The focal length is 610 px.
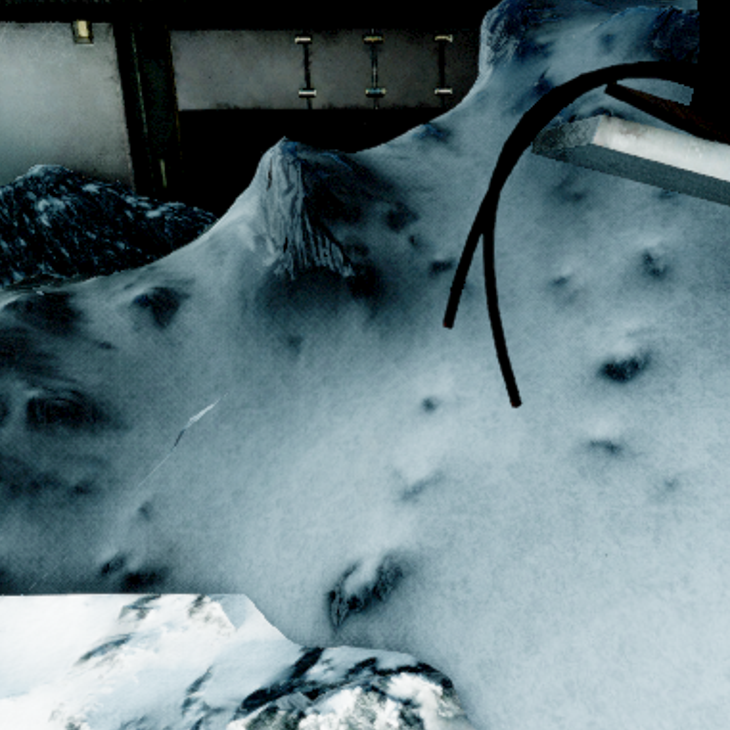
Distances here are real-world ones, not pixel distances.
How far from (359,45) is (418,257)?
11.1 feet

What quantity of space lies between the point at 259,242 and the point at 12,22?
392 cm

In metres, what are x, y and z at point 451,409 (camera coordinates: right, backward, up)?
(0.26, -1.73, -0.13)

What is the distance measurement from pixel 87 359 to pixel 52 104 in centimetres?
365

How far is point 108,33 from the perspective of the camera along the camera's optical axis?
17.0 ft

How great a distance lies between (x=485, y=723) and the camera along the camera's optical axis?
110 cm

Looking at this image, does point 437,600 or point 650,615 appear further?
point 437,600

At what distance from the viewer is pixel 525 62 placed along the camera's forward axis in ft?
8.73

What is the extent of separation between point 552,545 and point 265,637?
0.74 metres

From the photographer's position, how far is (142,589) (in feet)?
6.15

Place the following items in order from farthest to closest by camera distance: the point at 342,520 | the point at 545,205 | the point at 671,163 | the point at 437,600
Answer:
the point at 545,205
the point at 342,520
the point at 437,600
the point at 671,163

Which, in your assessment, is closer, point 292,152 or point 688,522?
point 688,522

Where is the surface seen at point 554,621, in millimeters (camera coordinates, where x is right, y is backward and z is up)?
(384, -1163, -516)

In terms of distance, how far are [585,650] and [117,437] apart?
1824 mm

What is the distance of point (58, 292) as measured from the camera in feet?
9.79

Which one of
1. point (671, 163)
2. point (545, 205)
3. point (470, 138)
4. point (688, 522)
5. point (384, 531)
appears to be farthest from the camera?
point (470, 138)

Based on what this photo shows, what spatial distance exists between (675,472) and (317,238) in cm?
164

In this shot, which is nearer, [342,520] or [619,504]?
[619,504]

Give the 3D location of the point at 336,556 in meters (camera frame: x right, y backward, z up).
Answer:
(-0.06, -1.58, -0.49)

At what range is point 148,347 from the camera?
2674mm

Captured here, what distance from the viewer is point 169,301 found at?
2814mm

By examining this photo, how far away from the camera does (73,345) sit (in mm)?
2701

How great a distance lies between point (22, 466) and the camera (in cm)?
232
